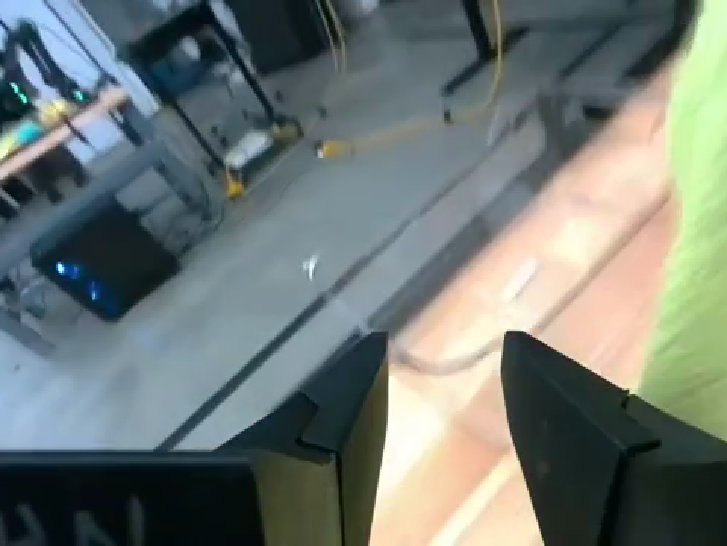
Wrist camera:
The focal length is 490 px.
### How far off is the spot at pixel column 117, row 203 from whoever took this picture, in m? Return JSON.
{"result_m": 2.44}

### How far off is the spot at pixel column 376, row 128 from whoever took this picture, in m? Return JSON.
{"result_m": 2.89}

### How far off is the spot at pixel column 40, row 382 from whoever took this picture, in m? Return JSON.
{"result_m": 2.41}

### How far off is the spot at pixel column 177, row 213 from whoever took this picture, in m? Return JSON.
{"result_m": 3.00}

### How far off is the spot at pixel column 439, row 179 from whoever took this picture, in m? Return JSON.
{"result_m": 2.15}

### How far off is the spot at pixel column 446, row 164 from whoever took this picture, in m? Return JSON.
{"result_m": 2.23}

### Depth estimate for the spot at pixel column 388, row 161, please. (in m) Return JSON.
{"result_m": 2.50}

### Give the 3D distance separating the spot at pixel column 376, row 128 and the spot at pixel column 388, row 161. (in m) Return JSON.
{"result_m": 0.48}

